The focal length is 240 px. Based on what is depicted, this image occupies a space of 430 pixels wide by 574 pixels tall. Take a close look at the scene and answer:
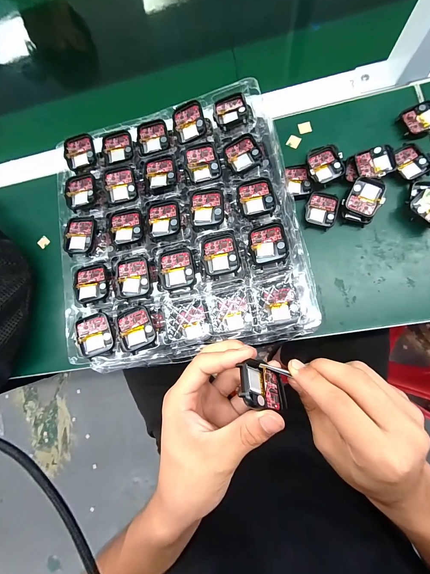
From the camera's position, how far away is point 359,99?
323mm

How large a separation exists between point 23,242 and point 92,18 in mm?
1057

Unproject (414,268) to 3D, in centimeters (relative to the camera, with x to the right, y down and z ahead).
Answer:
(23.8, -2.2, 28.8)

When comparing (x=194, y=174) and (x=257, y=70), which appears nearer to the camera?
(x=194, y=174)

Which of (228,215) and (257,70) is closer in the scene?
(228,215)

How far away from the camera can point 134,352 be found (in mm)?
254

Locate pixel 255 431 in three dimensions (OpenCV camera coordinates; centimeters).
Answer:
(2.9, 10.2, 17.1)

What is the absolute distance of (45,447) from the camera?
1031 mm

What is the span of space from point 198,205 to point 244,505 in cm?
33.7

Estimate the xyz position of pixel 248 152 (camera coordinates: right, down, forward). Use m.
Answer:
(0.037, -0.149, 0.268)

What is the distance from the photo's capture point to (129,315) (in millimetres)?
262

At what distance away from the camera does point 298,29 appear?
630 mm

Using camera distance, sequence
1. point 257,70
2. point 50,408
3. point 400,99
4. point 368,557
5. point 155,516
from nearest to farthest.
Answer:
point 155,516 < point 368,557 < point 400,99 < point 257,70 < point 50,408

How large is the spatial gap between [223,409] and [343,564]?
18.8 cm

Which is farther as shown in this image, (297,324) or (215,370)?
(297,324)

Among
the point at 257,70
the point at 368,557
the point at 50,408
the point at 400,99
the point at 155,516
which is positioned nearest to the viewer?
the point at 155,516

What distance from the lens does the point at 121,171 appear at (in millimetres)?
289

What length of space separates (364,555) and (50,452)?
4.048ft

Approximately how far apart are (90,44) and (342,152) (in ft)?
3.817

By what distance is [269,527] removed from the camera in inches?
10.08

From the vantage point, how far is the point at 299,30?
2.062 ft

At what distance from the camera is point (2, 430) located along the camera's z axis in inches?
41.72

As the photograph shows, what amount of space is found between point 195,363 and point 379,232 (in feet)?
0.896
